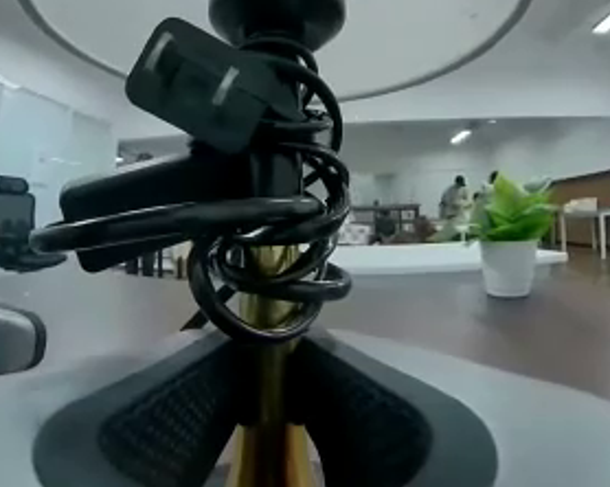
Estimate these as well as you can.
From where this photo was taken, how far away is the spot at pixel column 387, row 167, in cm? Roughly is fine. Just the number.

556

Determine whether the spot at pixel column 534, row 240 or the spot at pixel column 3, row 66 is closer to the camera.

spot at pixel column 534, row 240

Between the spot at pixel column 426, row 93 and the spot at pixel column 565, row 7, what's the distance, in cm? Roughly is fine. Just the number.

209

Give me the depth of the spot at pixel column 51, row 77. (Unit: cm) Roughly is fine. Just the number.

310

What is the distance between the camera and the spot at pixel column 565, row 7, in cm? Roughly is fine. Just the number.

277

